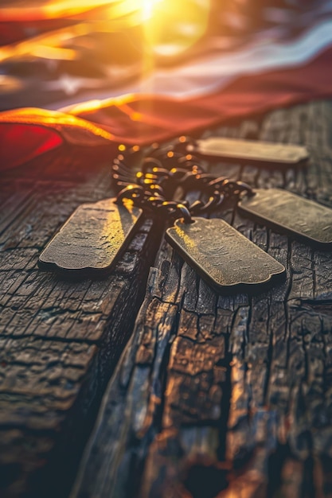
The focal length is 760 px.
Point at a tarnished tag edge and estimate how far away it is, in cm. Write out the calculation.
Location: (233, 286)
Opposite edges: (165, 237), (281, 282)
Span in the image = sqrt((281 - 165)^2 + (282 - 237)^2) = 124 px
Physical span ≈ 4.1 cm
Distance = focal length * physical span / span in the image = 760 * 4.1 / 124 = 25.1 cm
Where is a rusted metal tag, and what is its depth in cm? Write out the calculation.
Location: (249, 151)
Opposite edges: (187, 146), (308, 156)
Span in the image = sqrt((308 - 187)^2 + (156 - 146)^2) = 121 px
Physical span ≈ 5.8 cm
Distance = focal length * physical span / span in the image = 760 * 5.8 / 121 = 36.4 cm
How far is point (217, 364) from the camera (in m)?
0.22
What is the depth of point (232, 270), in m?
0.25
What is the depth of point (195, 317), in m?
0.24
